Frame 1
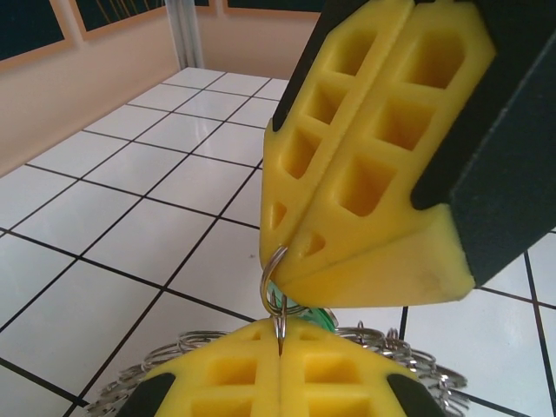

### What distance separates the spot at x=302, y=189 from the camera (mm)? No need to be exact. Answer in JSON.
{"result_mm": 73}

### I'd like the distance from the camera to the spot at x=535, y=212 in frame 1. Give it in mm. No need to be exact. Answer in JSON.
{"result_mm": 68}

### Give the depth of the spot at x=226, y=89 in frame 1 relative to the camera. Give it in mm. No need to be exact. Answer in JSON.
{"result_mm": 636}

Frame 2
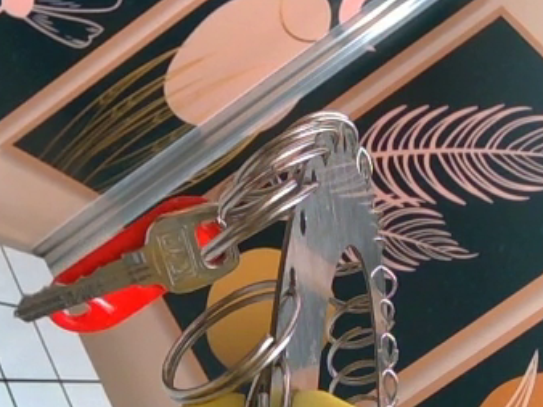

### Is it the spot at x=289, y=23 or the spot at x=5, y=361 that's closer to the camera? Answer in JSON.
{"result": "spot at x=5, y=361"}

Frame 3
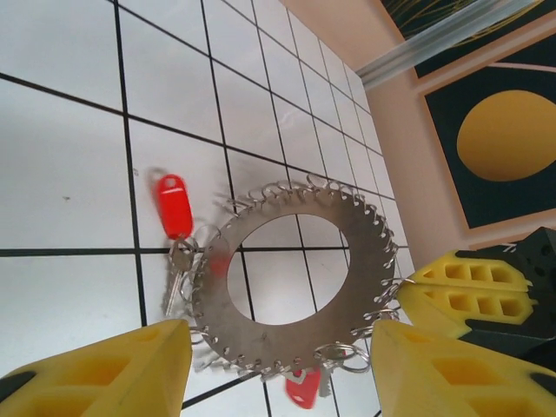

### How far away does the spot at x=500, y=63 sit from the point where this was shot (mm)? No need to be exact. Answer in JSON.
{"result_mm": 679}

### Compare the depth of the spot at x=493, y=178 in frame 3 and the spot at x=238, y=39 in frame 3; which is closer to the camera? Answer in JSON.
{"result": "spot at x=238, y=39 in frame 3"}

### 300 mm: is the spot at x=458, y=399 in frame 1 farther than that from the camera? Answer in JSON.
{"result": false}

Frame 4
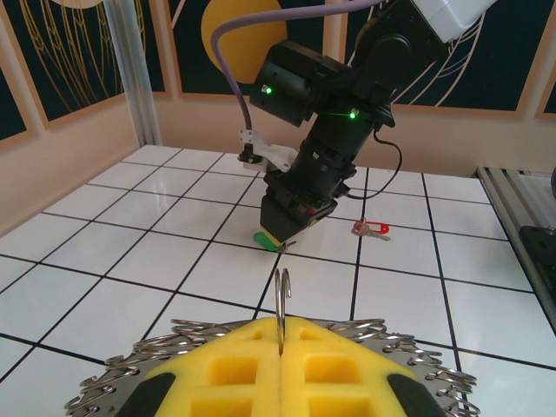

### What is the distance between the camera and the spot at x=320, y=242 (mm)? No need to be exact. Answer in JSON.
{"result_mm": 472}

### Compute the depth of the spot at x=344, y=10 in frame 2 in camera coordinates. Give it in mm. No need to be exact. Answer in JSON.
{"result_mm": 875}

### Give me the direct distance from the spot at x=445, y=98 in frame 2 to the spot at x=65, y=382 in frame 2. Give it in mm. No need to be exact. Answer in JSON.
{"result_mm": 606}

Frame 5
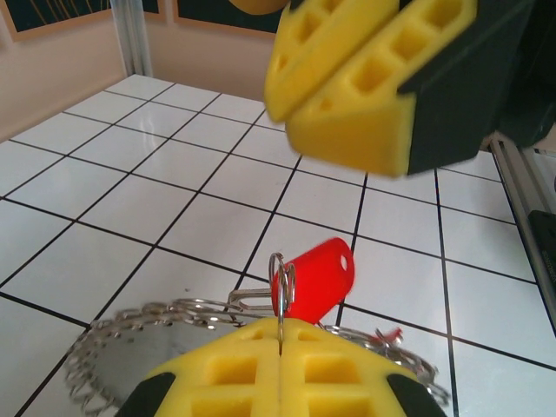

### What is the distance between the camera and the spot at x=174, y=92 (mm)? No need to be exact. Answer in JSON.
{"result_mm": 655}

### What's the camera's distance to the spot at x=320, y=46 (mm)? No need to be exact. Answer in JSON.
{"result_mm": 109}

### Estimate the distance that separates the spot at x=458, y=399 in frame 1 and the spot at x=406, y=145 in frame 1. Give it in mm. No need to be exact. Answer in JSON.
{"result_mm": 234}

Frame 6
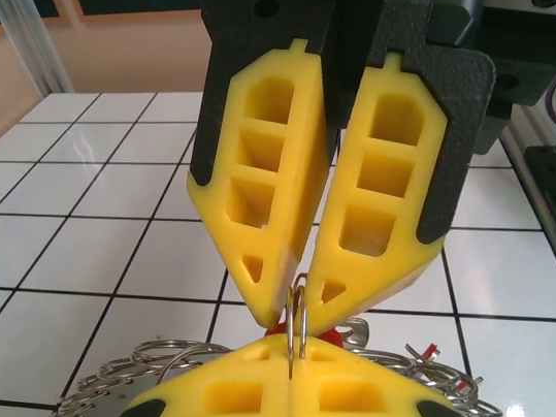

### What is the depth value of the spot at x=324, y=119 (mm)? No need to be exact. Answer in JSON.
{"result_mm": 106}

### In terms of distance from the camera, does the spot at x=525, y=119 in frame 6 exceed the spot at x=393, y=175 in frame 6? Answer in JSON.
{"result": true}

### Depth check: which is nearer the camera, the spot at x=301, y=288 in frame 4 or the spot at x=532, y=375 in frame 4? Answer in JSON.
{"result": "spot at x=532, y=375 in frame 4"}

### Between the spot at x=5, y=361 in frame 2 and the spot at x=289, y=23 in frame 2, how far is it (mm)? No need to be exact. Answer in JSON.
{"result_mm": 532}

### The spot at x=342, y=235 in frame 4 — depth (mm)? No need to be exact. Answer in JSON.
{"result_mm": 485}

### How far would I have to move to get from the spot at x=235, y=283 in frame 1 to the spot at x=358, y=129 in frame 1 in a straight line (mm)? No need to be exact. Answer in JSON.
{"result_mm": 257}

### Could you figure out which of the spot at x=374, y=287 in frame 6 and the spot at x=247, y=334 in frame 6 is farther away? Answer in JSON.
{"result": "spot at x=247, y=334 in frame 6"}

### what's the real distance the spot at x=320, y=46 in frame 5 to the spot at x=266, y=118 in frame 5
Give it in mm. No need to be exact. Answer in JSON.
{"result_mm": 507}

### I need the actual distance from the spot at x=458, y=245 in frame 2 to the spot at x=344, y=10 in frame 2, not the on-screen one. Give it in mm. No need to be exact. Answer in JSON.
{"result_mm": 353}

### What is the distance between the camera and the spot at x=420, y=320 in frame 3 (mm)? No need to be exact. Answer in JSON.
{"result_mm": 193}

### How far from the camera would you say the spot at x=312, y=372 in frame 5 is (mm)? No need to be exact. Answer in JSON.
{"result_mm": 72}

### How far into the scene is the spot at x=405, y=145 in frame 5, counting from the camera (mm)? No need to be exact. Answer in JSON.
{"result_mm": 100}

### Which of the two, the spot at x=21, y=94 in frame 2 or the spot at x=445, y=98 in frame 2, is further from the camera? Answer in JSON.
{"result": "spot at x=445, y=98 in frame 2"}

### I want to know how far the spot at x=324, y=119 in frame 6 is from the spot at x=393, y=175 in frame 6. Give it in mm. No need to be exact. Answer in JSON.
{"result_mm": 26}

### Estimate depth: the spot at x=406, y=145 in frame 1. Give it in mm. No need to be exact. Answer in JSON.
{"result_mm": 66}

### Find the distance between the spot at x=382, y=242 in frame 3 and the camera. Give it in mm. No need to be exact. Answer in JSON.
{"result_mm": 197}

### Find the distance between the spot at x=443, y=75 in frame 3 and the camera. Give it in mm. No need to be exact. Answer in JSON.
{"result_mm": 738}

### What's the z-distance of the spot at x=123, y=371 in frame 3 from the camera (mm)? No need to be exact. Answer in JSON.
{"result_mm": 66}

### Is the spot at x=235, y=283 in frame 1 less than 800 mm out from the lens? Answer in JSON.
{"result": true}

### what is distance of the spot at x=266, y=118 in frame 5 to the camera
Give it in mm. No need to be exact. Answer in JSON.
{"result_mm": 603}

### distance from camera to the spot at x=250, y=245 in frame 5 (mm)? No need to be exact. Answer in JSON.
{"result_mm": 373}

